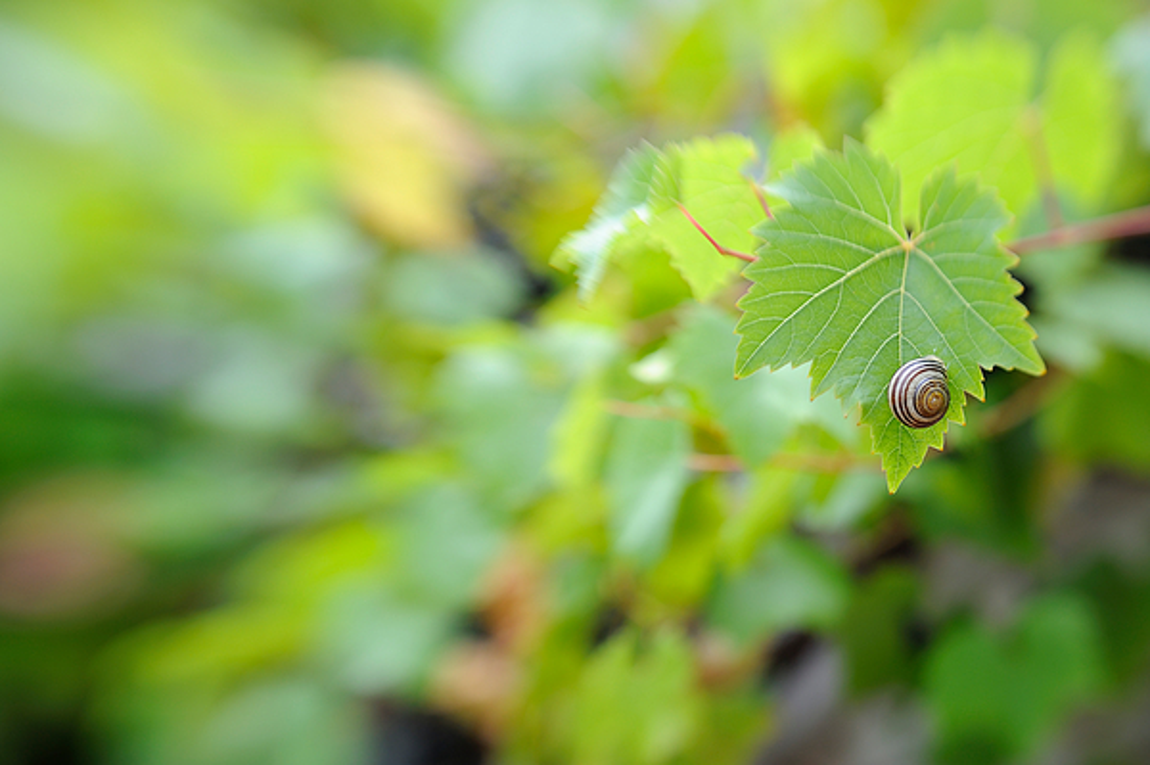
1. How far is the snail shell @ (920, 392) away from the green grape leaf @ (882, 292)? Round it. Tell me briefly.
0.03 metres or so.
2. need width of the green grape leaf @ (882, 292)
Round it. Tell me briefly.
Around 0.08 metres across.
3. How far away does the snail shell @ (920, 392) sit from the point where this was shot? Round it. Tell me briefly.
Roughly 0.26 metres.
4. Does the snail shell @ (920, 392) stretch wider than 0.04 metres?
no
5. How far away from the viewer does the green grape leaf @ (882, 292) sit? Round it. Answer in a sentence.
Its depth is about 0.29 metres.
